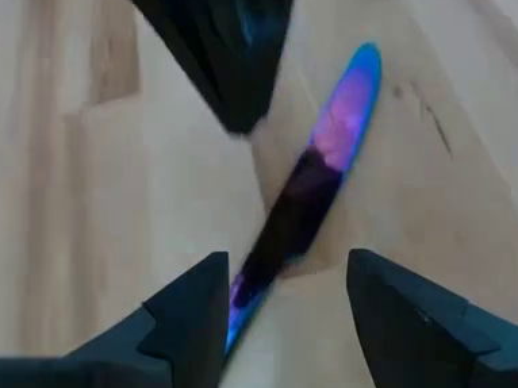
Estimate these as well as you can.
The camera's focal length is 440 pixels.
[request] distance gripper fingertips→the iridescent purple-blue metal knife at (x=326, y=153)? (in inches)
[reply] 3.1 inches
